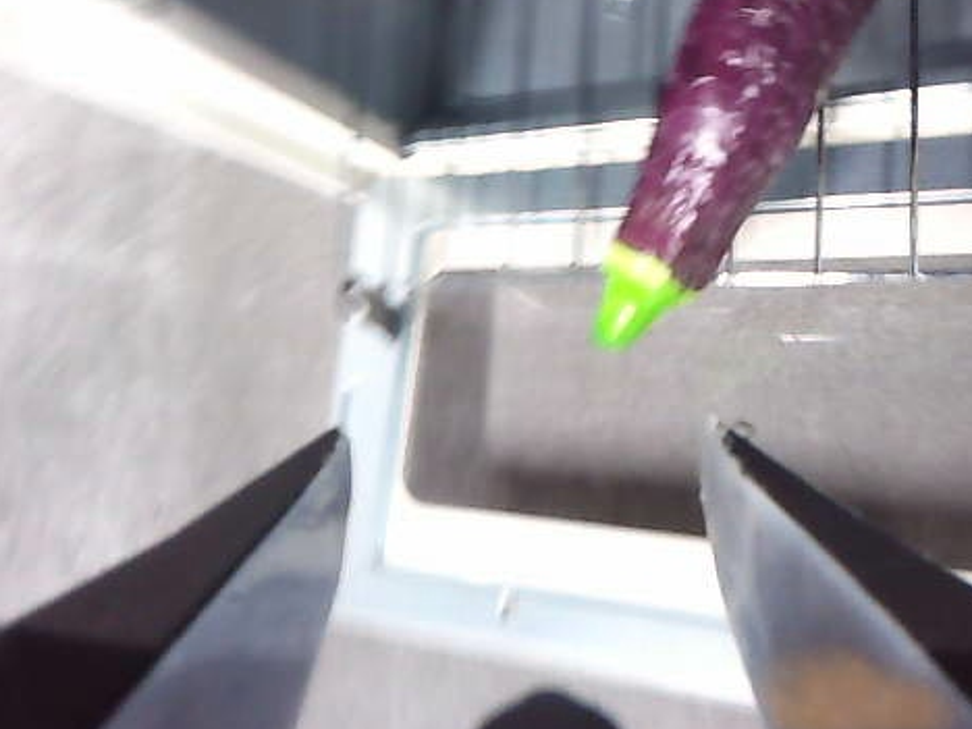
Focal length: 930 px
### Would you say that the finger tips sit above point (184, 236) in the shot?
No.

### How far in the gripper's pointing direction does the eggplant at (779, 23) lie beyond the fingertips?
Around 10.2 centimeters forward.

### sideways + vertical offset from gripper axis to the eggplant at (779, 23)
Shift 5.6 centimeters right and 4.7 centimeters up.

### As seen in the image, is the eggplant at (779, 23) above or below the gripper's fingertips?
In the image, the eggplant at (779, 23) is above the gripper's fingertips.

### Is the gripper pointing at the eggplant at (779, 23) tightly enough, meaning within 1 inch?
no

